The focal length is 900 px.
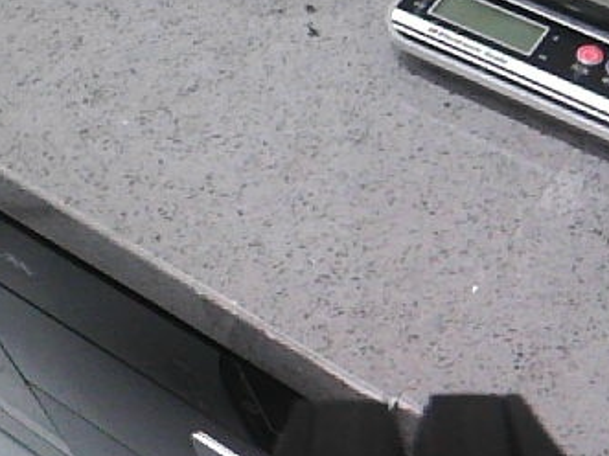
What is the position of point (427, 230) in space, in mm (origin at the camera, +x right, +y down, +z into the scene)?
(52, 1, 378)

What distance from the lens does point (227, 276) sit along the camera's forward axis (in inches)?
14.56

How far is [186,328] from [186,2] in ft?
0.544

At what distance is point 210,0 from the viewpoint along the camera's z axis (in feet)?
1.537

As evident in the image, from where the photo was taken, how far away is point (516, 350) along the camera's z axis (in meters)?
0.344

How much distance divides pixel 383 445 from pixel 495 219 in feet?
0.957

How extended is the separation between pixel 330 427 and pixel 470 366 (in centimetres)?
24.8

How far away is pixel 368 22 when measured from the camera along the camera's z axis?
45.5 centimetres

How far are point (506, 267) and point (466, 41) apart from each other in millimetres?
113

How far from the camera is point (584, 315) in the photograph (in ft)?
1.153

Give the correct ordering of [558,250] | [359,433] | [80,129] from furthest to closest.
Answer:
[80,129] > [558,250] > [359,433]

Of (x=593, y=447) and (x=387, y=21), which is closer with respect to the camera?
(x=593, y=447)

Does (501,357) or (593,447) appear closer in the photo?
(593,447)

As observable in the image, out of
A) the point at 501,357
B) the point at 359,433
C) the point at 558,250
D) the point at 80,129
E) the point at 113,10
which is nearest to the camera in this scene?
the point at 359,433

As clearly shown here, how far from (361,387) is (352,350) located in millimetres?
16

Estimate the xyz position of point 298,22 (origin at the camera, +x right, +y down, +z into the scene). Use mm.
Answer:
(-3, -103, 457)

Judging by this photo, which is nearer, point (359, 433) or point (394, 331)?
point (359, 433)

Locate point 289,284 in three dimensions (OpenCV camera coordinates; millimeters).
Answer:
(-6, 23, 367)

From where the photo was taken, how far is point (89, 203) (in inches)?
15.56

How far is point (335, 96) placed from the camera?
426mm

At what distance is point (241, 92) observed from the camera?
43.0 centimetres

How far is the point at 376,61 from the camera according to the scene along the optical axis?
1.440 feet

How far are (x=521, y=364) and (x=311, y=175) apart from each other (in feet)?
0.407
